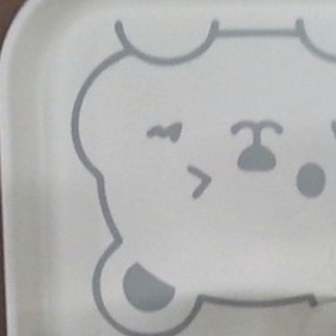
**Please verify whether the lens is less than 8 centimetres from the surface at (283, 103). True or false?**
False

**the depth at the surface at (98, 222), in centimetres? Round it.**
19 centimetres

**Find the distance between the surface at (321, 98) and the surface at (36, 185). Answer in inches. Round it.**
3 inches

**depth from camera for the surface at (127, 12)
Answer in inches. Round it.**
8 inches

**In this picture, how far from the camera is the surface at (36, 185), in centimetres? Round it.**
19 centimetres

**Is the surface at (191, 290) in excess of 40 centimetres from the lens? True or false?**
False

